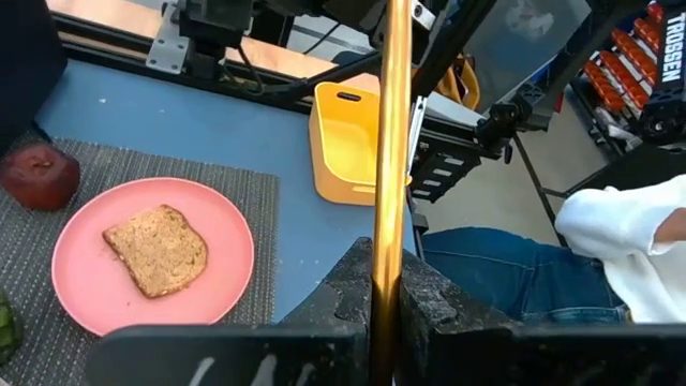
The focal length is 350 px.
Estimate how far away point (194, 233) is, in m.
0.421
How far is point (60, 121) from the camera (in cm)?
44.5
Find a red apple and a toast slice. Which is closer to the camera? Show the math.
Red apple: pixel (38, 176), depth ≈ 34.3 cm
Toast slice: pixel (154, 250), depth ≈ 39.3 cm
Depths: 34.3 < 39.3
Closer: red apple
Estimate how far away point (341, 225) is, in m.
0.529
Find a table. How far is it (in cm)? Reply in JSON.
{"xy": [295, 231], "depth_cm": 49.4}
